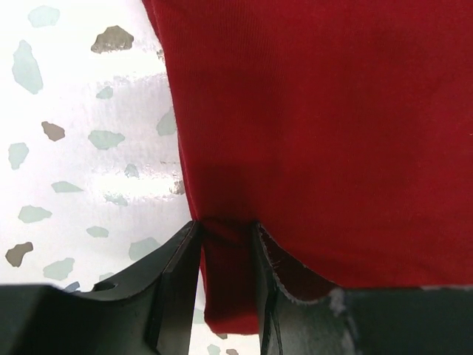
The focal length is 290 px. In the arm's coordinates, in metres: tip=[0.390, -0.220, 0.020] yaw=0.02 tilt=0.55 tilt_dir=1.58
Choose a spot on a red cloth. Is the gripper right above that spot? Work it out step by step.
Red cloth: at (324, 112)
Going straight down, the gripper lands at: (225, 220)
Gap right in the picture ≈ 0.048 m
Gap up in the picture ≈ 0.057 m
Picture right, in the arm's axes = (cos(yaw), sin(yaw)) = (cos(0.02), sin(0.02)) = (1.000, 0.020)
Picture up, in the arm's axes = (-sin(yaw), cos(yaw)) = (-0.020, 1.000)
Move = gap right * picture right + gap up * picture up = 0.048 * (1.000, 0.020) + 0.057 * (-0.020, 1.000) = (0.047, 0.058) m
Goal = tip + move = (0.390, -0.220) + (0.047, 0.058) = (0.437, -0.162) m
Length of the move = sqrt(0.047^2 + 0.058^2) = 0.075 m
Lined up (within 0.02 m)? 0.075 >= 0.02, so no
